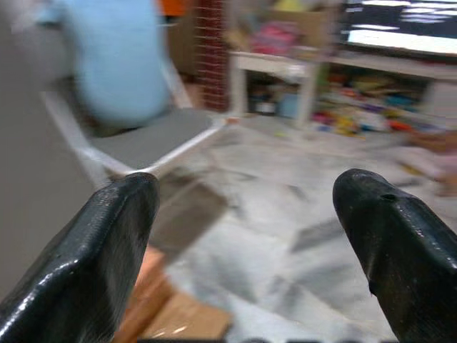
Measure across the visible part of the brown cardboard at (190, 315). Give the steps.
Actual span: about 21.8 cm
Endpoints: (157, 315), (230, 316)
Apparent span = sqrt((230 - 157)^2 + (316 - 315)^2) = 73 px
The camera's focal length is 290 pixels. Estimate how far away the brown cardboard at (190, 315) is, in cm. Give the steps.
Distance = focal length * actual span / apparent span = 290 * 21.8 / 73 = 86.6 cm
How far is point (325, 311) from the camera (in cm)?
87.8
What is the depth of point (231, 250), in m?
1.049
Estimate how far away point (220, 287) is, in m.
0.937
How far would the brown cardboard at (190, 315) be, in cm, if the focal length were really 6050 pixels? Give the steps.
Distance = focal length * actual span / apparent span = 6050 * 21.8 / 73 = 1806.7 cm
